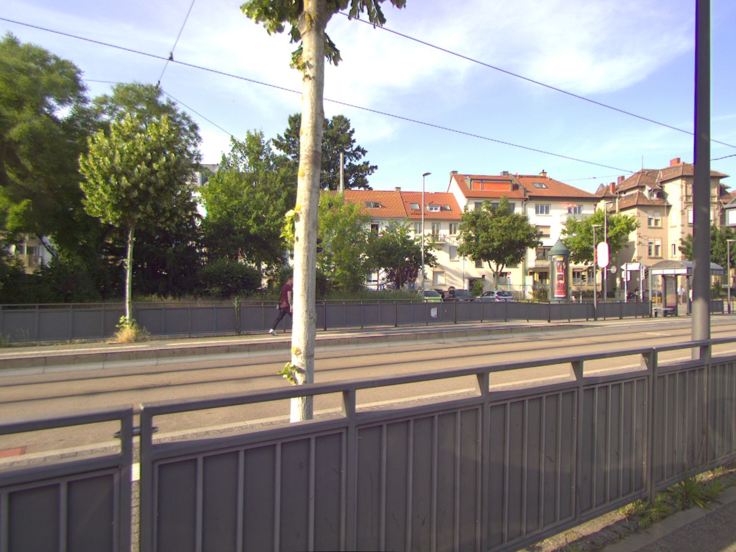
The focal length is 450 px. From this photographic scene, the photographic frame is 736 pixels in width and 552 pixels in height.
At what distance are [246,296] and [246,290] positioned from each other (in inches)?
69.4

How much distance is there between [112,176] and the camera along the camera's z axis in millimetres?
10867

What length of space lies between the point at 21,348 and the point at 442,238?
171 ft

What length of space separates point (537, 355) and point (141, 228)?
23.6 m

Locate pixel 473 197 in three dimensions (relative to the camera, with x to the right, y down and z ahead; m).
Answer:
(13.46, -9.70, 59.02)

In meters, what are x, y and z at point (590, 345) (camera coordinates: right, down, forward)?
(5.95, 1.79, 12.37)

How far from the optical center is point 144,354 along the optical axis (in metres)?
9.36

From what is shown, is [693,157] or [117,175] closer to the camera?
[693,157]

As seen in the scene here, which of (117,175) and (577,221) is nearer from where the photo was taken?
(117,175)

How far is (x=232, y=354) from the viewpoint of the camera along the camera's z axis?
10315 mm

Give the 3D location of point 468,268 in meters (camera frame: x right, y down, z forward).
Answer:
(12.77, -0.90, 58.72)

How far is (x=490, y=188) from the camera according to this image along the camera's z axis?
6012 centimetres

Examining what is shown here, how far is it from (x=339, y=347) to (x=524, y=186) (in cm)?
5551

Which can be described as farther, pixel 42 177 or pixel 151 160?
pixel 42 177

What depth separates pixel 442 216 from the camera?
192 feet

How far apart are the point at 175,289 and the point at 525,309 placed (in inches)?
712

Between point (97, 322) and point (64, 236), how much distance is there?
11286 millimetres

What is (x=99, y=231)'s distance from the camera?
23.4m

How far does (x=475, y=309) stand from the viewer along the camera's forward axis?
18.7 meters

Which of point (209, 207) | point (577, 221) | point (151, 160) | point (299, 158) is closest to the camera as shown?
point (299, 158)

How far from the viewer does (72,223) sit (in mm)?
19650

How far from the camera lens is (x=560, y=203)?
200ft

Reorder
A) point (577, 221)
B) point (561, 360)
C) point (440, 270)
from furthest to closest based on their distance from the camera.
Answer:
point (440, 270) → point (577, 221) → point (561, 360)
